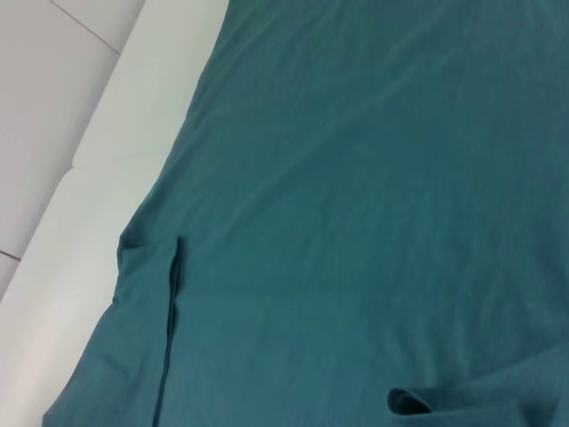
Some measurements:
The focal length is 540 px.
> Using depth, how far is the surface at [469, 374] from the surface at [430, 250]? In m, please. Leave out the unit.
0.083
> the surface at [134, 168] further from lens than the surface at [430, 250]
Write 1 for yes and 0 for no.
1
> Need the farther of the surface at [469, 374] and the surface at [80, 321] from the camera.
surface at [80, 321]
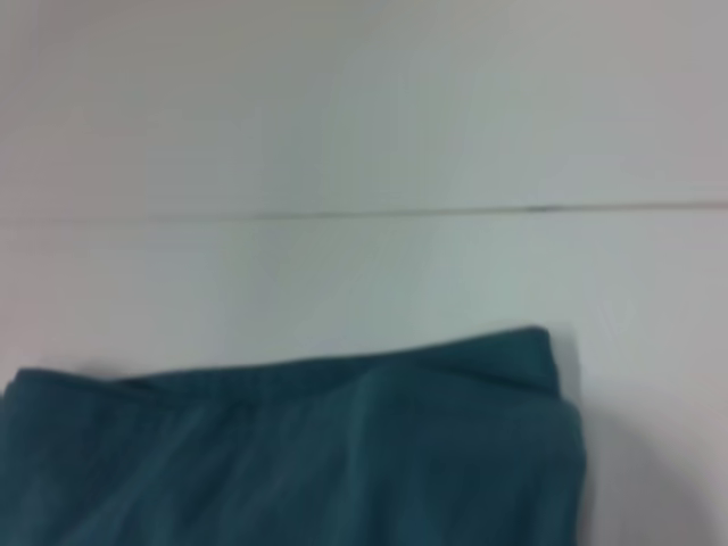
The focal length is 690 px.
> Using depth, how far is the surface at [345, 395] from the surface at [621, 414]? In m, please. Leave out the unit.
0.108
> the surface at [621, 414] further from lens than the surface at [79, 321]
Write 1 for yes and 0 for no.
0
> Need the farther of the surface at [345, 395] and the surface at [482, 447] from the camera.
surface at [345, 395]
